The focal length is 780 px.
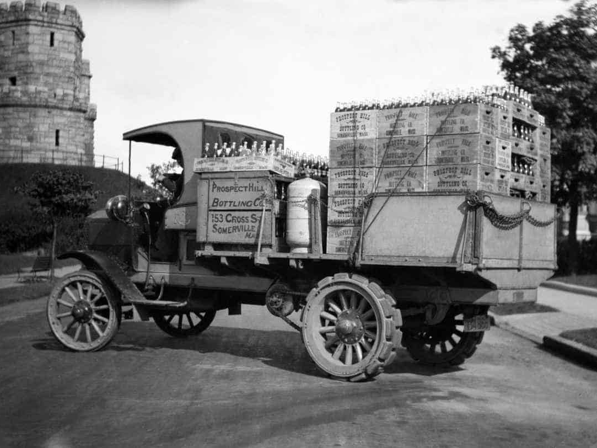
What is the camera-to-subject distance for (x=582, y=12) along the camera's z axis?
85.6 ft

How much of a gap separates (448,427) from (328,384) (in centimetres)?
208

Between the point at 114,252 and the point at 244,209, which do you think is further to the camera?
the point at 114,252

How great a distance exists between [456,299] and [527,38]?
2086 centimetres

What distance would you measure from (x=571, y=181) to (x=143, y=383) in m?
22.0

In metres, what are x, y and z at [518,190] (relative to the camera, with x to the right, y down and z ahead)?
(2.43, -0.37, 8.56)

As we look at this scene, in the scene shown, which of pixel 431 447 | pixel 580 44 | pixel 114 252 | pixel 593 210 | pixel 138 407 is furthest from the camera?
pixel 593 210

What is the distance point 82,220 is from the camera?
137 ft

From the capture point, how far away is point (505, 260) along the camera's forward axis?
7.92m

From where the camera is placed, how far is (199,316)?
11.4 m

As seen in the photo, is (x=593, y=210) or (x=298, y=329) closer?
(x=298, y=329)

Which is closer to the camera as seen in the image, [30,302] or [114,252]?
[114,252]

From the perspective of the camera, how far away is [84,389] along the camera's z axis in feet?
24.2

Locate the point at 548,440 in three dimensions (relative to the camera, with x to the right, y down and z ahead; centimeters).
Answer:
(184, 159, 572)

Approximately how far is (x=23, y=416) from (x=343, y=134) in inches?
168

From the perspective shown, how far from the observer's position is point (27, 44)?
203 feet

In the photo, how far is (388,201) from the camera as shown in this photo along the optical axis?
26.0 feet

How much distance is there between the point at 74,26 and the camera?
208 feet

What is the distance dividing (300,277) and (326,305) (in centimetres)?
69

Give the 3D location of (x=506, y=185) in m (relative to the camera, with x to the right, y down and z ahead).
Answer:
(2.15, -0.40, 8.03)

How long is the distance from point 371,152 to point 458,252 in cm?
145

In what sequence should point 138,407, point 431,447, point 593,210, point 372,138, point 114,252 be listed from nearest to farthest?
point 431,447, point 138,407, point 372,138, point 114,252, point 593,210

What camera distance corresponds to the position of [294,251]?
864 centimetres
